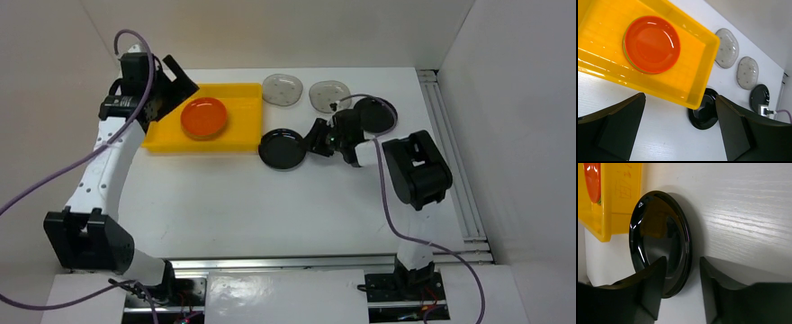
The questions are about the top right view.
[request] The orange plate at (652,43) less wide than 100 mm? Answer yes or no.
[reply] No.
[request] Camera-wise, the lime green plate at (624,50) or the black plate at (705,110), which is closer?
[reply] The lime green plate.
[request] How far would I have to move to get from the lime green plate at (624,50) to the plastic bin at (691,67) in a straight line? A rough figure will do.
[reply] 216 mm.
